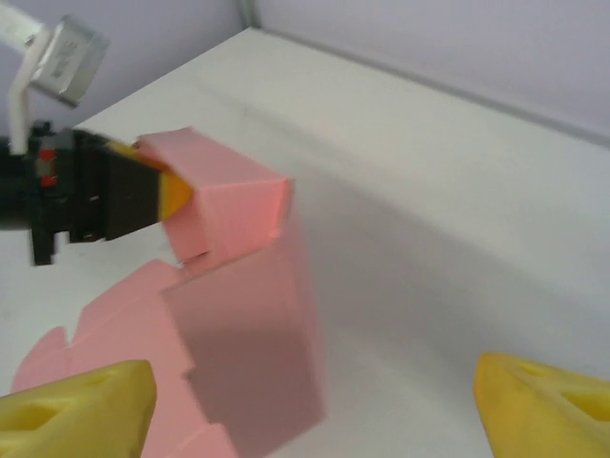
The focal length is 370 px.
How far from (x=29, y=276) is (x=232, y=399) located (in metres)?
0.405

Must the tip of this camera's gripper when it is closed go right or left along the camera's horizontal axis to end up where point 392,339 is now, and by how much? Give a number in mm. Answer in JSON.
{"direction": "right", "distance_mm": 74}

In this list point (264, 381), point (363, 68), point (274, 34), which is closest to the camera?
point (264, 381)

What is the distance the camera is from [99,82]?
60.5 cm

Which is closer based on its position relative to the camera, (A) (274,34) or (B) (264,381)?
(B) (264,381)

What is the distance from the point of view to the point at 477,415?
0.927 feet

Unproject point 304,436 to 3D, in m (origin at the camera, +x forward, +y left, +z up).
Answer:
(0.290, 0.002, -0.163)

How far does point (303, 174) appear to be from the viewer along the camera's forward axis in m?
0.465

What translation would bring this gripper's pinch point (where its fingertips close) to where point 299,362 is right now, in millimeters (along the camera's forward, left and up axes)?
(57, 4, -18)

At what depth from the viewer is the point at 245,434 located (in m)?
0.156

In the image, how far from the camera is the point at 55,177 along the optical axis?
19.8cm

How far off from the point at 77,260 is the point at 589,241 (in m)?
0.546

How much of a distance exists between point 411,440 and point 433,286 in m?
0.134

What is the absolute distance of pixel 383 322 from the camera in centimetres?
33.7

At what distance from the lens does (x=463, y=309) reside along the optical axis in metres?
0.333

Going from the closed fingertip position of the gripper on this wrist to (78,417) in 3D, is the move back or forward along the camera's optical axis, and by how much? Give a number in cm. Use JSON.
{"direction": "back", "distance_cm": 2.7}

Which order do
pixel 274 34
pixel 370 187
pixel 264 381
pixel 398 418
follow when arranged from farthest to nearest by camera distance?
pixel 274 34 → pixel 370 187 → pixel 398 418 → pixel 264 381

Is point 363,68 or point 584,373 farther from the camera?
point 363,68

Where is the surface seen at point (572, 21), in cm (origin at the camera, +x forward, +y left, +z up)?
(38.5, -27.7, 21.6)

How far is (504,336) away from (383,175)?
0.217 metres

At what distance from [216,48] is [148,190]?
57.8 cm

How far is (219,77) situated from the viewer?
63.4 cm

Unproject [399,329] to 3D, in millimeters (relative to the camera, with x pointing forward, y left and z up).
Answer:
(331, -83, -90)

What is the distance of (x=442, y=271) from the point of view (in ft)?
1.178

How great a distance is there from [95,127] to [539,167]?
63.6cm

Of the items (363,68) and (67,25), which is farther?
(363,68)

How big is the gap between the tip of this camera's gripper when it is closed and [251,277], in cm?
4.4
